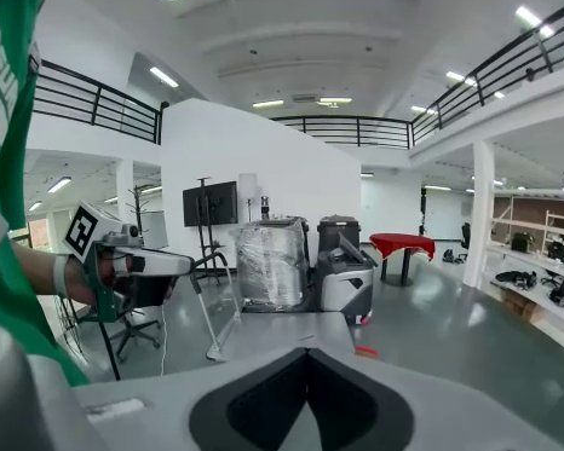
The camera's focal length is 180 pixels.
Looking through the camera, pixel (x=332, y=113) is about 670cm away.
The vector from pixel (x=332, y=113) to pixel (x=421, y=99) has a length of 345cm.
In camera coordinates, pixel (x=379, y=335) has a depth of 133cm.
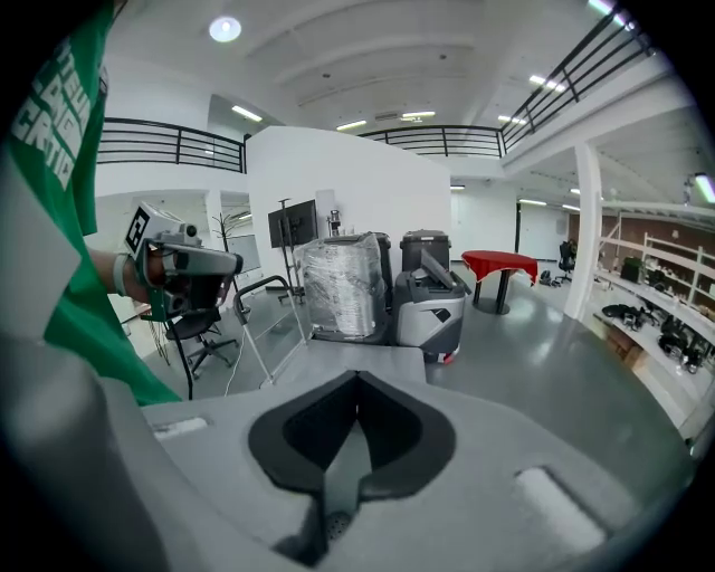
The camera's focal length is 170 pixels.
Looking through the camera, pixel (x=477, y=183) is about 378cm away.
The vector from pixel (x=457, y=163) to pixel (x=226, y=165) has a length of 504cm.
In camera coordinates, pixel (x=484, y=206) has a depth of 394cm.
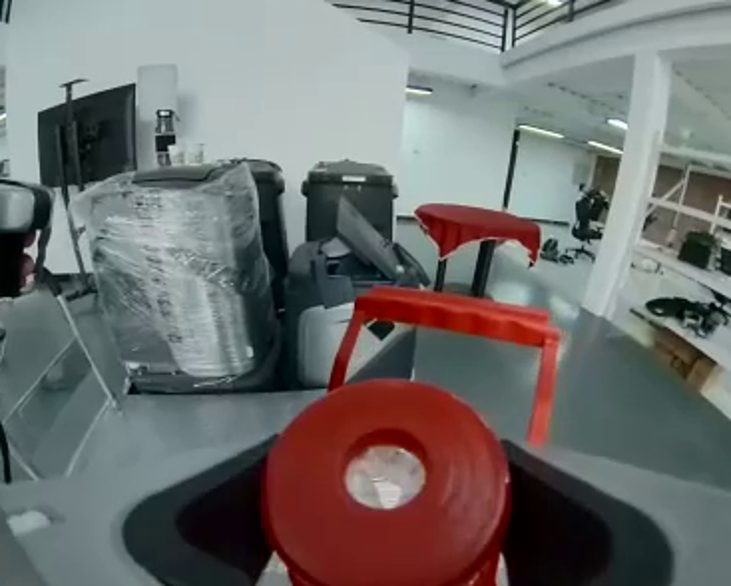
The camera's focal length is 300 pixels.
Looking through the camera, pixel (x=536, y=206) is about 614cm away.
The vector from pixel (x=208, y=254) to pixel (x=389, y=216) has a length of 112cm.
In camera coordinates, pixel (x=116, y=202) has a depth of 88cm.
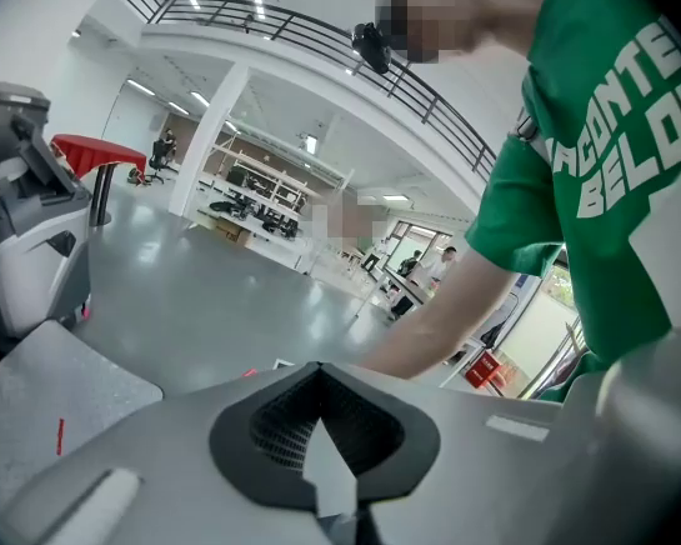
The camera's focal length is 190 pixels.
Looking through the camera, pixel (x=441, y=158) is about 242cm away.
The vector from pixel (x=441, y=158) to pixel (x=180, y=158) has a length of 707cm.
In camera coordinates, pixel (x=444, y=223) has a depth of 489cm.
